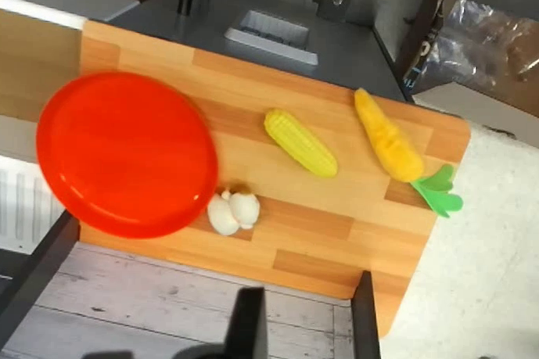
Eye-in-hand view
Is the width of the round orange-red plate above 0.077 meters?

yes

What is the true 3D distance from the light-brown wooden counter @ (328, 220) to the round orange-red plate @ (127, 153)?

0.225 meters

